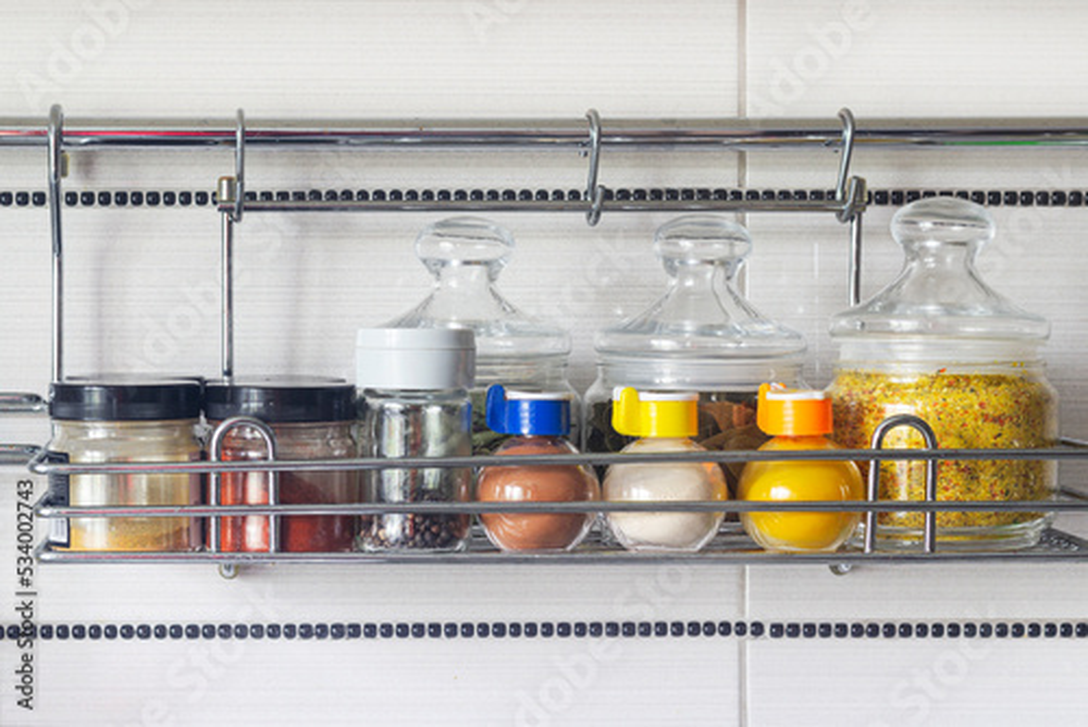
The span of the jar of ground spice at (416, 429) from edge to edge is 5 centimetres.
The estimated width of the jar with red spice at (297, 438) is 6 centimetres.
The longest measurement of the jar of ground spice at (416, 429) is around 11 centimetres.
